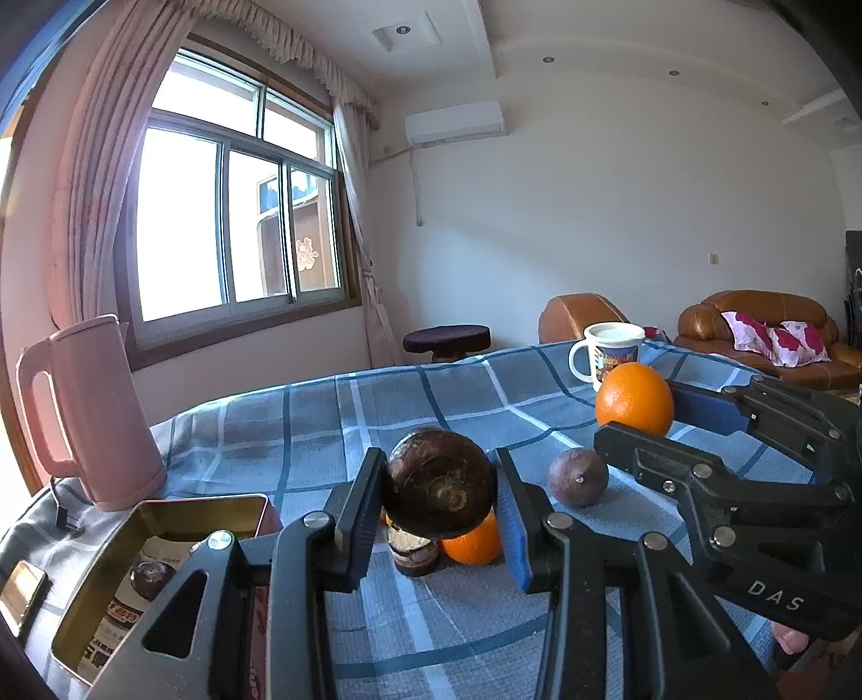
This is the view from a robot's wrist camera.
(1) If the frame were rotated by one half-turn, where would the small orange seen at (633, 397) sit relative to the dark brown fruit seen at (438, 477), right or left?
Solution: Left
(2) If a zoomed-in crop is centered on the small orange seen at (633, 397) and I want it on the dark brown fruit seen at (438, 477) instead, which way do I slide the crop, left or right?
Solution: Left
